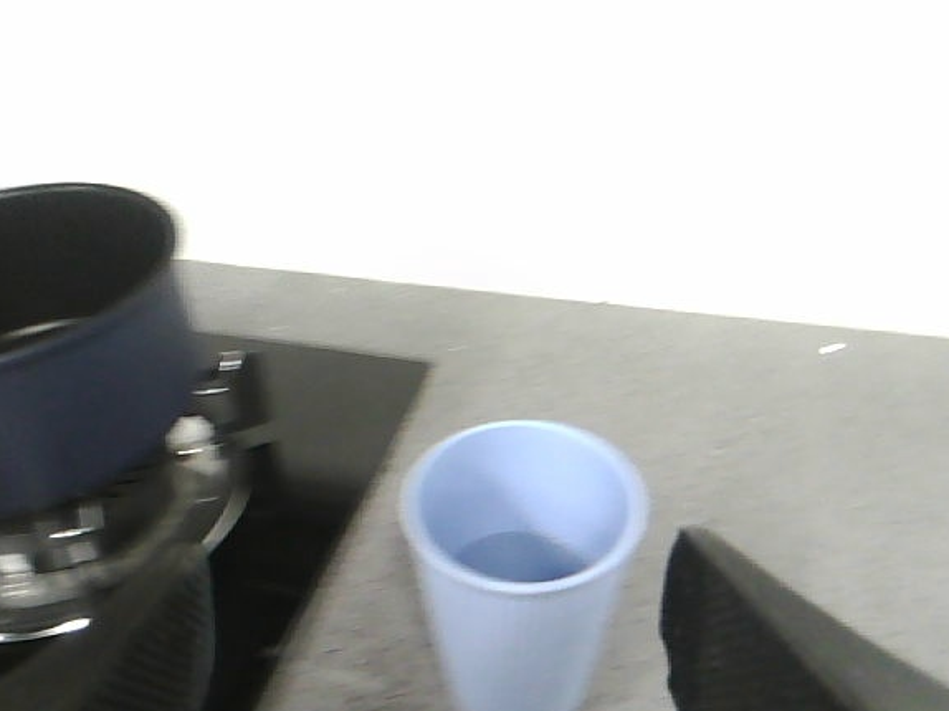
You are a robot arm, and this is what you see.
Q: Compute the depth of the pot near [40, 392] in camera coordinates.
A: Depth: 316 mm.
Q: how much do we shift the wrist sideways to center the fingers on the pot near [40, 392]
A: 153 mm left.
